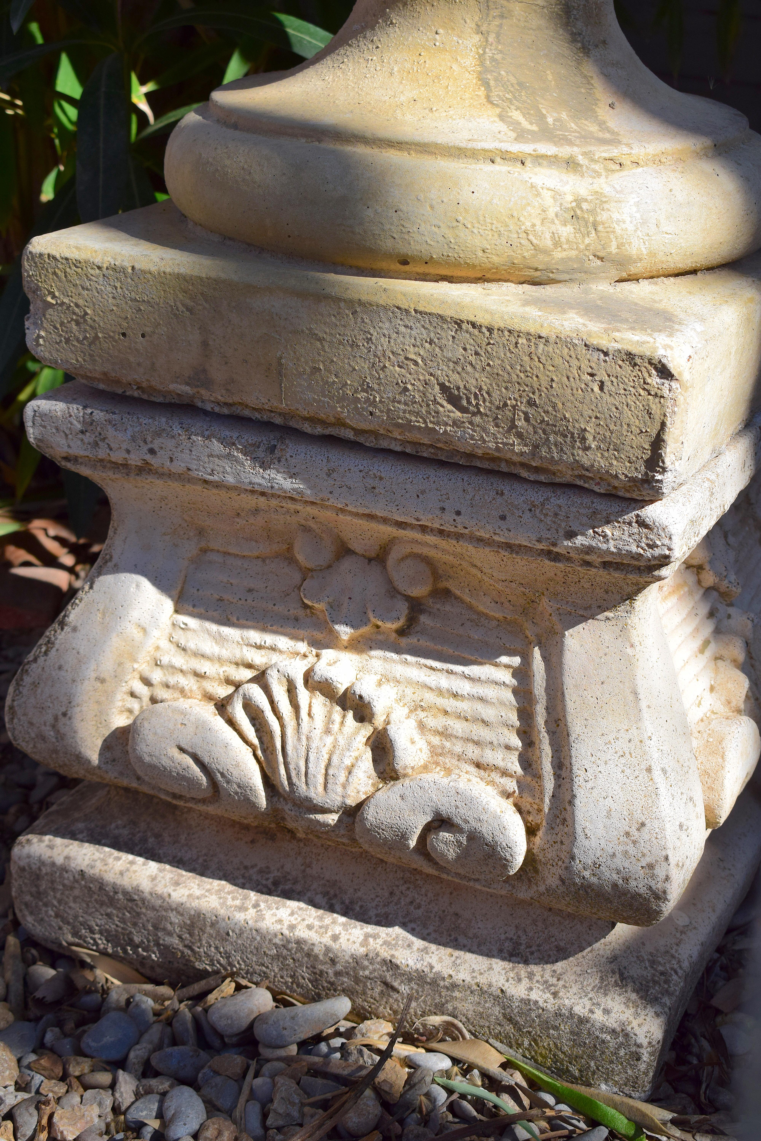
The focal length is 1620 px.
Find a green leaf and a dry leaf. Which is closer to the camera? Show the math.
Green leaf: pixel (250, 25), depth ≈ 99.1 cm
Dry leaf: pixel (108, 965), depth ≈ 82.5 cm
Comparison: 82.5 < 99.1
Answer: dry leaf
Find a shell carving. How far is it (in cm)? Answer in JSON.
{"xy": [320, 731], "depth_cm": 75.7}
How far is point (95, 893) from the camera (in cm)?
81.0
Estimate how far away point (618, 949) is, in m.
0.76
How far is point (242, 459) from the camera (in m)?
0.74
